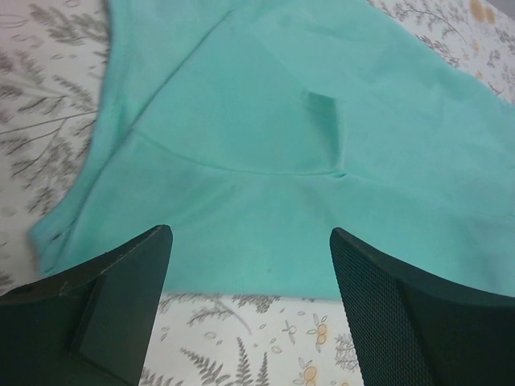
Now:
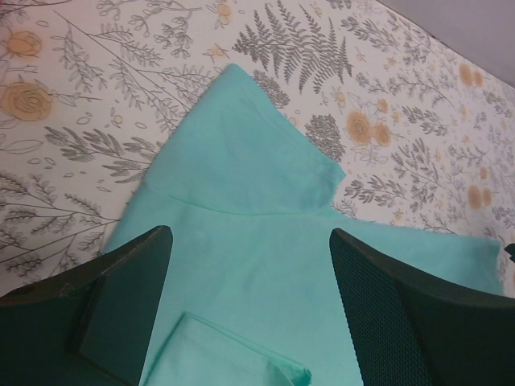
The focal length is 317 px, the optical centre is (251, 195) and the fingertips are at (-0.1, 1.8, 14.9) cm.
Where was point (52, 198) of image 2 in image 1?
[40, 78]
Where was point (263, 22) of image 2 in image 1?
out of view
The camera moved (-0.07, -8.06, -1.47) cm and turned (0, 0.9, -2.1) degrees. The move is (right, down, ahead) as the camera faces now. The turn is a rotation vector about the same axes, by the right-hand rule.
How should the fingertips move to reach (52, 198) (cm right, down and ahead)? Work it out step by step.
Same point in image 1: (40, 78)
Lens distortion: small
Corrected for the turn = (40, 78) rotated by (0, -0.9, 2.1) degrees = (37, 69)
Shift in y = 69 - 198 = -129 px
Pixels from centre = 69 - 195 = -126 px
Depth = (focal length · move down - pixels from centre · move ahead) / shift = (317 · (-8.06) - (-126) · (-1.47)) / (-129) = (-2555.02 - 185.22) / (-129) = -2740.24 / (-129) = 21.2 cm
Right of the camera ≈ -13.5 cm
Down from the camera ≈ 0.2 cm
From the fingertips = (right, down, depth) - fingertips = (-13.5, 0.2, 21.2) - (-0.1, 1.8, 14.9) = (-13.4, -1.6, 6.3) cm
Between the fingers? no
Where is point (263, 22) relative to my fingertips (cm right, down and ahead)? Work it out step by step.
Same point in image 1: out of view, so can't triangulate
Estimated depth ≈ 31.2 cm
Right of the camera ≈ 1.2 cm
Down from the camera ≈ -17.3 cm
From the fingertips = (right, down, depth) - fingertips = (1.2, -17.3, 31.2) - (-0.1, 1.8, 14.9) = (1.3, -19.1, 16.3) cm
Between the fingers? no
